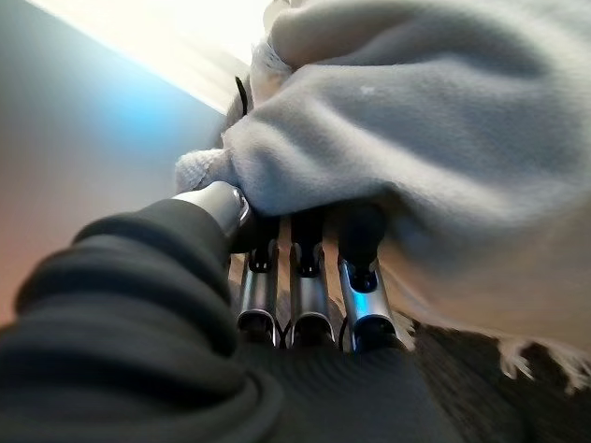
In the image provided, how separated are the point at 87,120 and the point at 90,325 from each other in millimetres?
701

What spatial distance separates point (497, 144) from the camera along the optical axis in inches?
3.27

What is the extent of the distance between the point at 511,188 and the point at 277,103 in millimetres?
72

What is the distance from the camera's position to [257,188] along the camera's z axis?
0.094 m

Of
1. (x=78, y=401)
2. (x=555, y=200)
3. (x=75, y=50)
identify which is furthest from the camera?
(x=75, y=50)

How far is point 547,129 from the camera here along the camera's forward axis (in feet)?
0.257

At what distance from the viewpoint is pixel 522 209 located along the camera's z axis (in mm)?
81

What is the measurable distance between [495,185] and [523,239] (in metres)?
0.016

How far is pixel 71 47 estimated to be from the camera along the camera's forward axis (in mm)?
532

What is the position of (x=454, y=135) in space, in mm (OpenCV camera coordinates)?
(44, -25, 85)

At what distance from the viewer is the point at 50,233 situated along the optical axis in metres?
0.616

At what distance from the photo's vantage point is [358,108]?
90 millimetres

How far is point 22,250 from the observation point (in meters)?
0.610

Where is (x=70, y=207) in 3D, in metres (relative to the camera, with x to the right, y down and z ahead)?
(-0.493, -0.033, 0.611)

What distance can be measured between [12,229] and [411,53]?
81.5 cm

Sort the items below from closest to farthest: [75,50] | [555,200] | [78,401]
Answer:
[78,401]
[555,200]
[75,50]

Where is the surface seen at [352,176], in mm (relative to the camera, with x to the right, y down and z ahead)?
(16, -14, 87)

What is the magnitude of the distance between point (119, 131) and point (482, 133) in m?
0.684

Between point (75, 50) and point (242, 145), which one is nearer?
point (242, 145)

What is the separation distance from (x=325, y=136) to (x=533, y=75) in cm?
5.4

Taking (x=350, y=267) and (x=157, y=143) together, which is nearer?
(x=350, y=267)

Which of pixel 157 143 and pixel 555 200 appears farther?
pixel 157 143

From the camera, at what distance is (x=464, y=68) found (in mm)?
84
